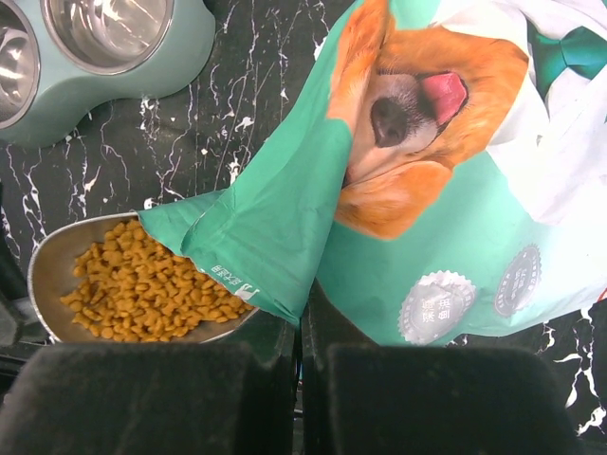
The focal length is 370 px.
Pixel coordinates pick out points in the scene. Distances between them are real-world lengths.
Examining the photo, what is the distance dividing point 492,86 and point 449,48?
0.075 ft

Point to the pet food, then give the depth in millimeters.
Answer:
(141,284), 202 millimeters

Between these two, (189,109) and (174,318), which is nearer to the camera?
(174,318)

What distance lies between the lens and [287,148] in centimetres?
12.9

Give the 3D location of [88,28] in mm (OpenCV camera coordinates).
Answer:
(-215, -202, 367)

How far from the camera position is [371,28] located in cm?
14.5

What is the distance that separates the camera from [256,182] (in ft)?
0.410

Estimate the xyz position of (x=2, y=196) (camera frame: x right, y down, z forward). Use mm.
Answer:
(-368, -42, 448)

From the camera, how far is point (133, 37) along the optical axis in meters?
0.373

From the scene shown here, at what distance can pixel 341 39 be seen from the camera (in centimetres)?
14.6

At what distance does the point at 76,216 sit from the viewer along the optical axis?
0.438 m

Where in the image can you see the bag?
[446, 219]

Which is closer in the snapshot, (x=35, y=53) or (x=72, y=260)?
(x=72, y=260)

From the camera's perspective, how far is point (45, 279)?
0.630ft

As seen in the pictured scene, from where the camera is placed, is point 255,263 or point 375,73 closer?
point 255,263

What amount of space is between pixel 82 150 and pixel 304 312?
0.426 meters

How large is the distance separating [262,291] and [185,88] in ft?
1.141

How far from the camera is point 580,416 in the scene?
36.0 centimetres

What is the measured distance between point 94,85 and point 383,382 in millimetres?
426
